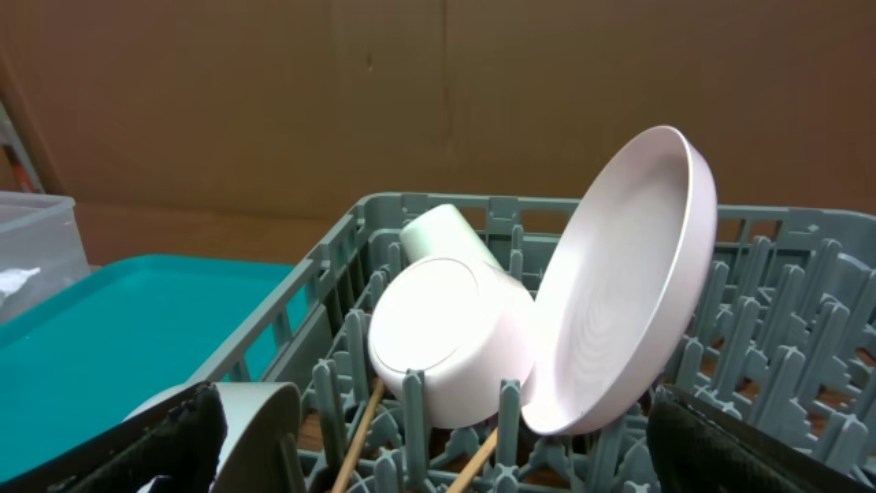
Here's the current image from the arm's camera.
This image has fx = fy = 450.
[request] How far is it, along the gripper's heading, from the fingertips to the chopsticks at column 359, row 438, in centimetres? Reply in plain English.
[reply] The forward distance from the fingertips along the tool axis to the chopsticks at column 359, row 438 is 13.5 cm.
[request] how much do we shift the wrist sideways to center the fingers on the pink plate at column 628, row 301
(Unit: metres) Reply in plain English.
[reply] Taken left-right from the claw, the pink plate at column 628, row 301 is located 0.111 m right.
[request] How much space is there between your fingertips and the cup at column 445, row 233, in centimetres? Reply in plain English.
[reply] The straight-line distance between the gripper tips and the cup at column 445, row 233 is 26.9 cm.
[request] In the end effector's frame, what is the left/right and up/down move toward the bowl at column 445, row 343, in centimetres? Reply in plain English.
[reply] To line the gripper up with the bowl at column 445, row 343 in its own frame, it should move 0.6 cm right and 8.6 cm down.
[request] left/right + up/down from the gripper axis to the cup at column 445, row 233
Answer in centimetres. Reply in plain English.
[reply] The in-plane displacement from the gripper axis to the cup at column 445, row 233 amounts to 0.7 cm right and 7.0 cm down.
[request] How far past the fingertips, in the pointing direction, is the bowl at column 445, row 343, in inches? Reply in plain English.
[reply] In the gripper's forward direction, the gap from the tips to the bowl at column 445, row 343 measures 5.4 in.
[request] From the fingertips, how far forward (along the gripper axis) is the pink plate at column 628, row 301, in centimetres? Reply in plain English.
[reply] The forward offset of the pink plate at column 628, row 301 from the gripper's fingertips along the gripper's pointing direction is 14.6 cm.
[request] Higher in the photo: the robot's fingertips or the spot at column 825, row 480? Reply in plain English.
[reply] The robot's fingertips are higher in the photo.
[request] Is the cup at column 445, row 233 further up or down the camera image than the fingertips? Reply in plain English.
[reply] The cup at column 445, row 233 is further up in the camera image.
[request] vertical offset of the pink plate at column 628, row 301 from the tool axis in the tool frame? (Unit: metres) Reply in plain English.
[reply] The up/down offset of the pink plate at column 628, row 301 from the tool axis, in the tool frame, is 0.064 m down.
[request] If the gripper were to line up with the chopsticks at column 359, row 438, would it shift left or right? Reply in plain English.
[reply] With respect to the fingers, the chopsticks at column 359, row 438 is located on the left.
